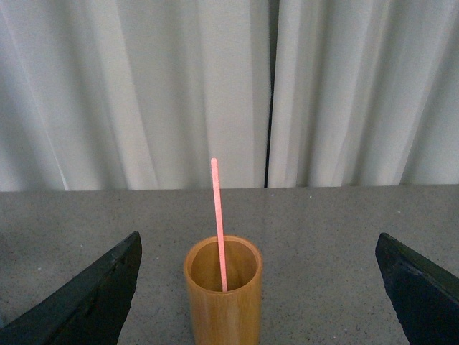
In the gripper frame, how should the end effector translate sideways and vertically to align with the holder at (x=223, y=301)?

left by 1.4 cm; down by 16.0 cm

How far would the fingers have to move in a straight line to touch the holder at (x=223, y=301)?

approx. 18.6 cm

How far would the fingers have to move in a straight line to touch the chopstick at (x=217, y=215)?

approx. 21.2 cm

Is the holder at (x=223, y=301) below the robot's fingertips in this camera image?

yes

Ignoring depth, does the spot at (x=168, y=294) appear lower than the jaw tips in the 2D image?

yes

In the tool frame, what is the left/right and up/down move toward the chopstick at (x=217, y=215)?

left by 2.2 cm; down by 12.2 cm

